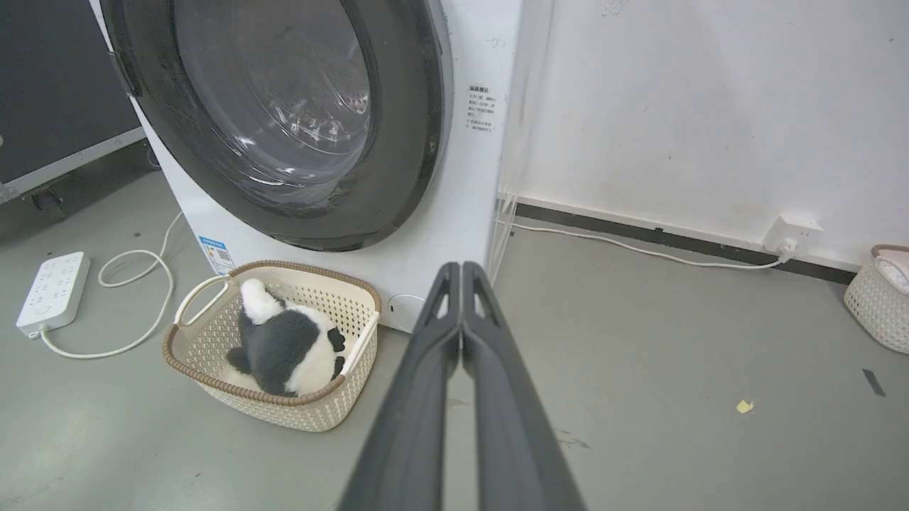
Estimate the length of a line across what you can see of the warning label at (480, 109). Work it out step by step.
Real size ≈ 4.5 cm
Opposite edges: (479, 130), (483, 86)
Size in pixels = √((483 - 479)² + (130 - 86)²) = 44 px
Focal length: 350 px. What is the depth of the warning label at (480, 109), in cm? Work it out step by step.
Depth = focal length × real size / size in pixels = 350 × 4.5 / 44 = 35.8 cm
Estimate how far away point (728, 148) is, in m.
0.78
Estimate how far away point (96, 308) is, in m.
0.73
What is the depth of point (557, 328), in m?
0.74
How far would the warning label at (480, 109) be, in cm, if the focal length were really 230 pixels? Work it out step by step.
Depth = focal length × real size / size in pixels = 230 × 4.5 / 44 = 23.5 cm
